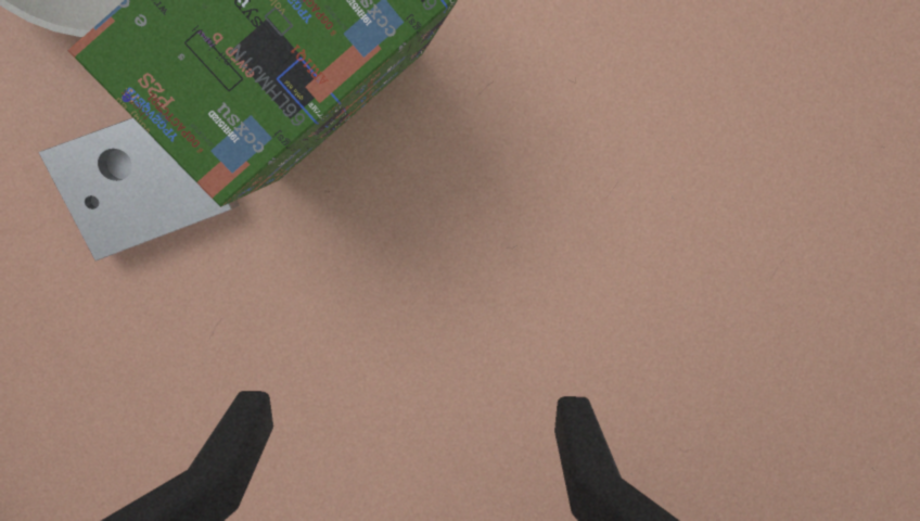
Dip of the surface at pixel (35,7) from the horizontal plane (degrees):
68
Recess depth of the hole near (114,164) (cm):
1.1
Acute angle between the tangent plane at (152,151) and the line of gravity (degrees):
90
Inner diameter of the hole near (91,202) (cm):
0.7
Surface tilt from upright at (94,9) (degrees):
44
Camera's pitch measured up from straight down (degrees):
14
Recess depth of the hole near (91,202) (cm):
0.8
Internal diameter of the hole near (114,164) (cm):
1.6
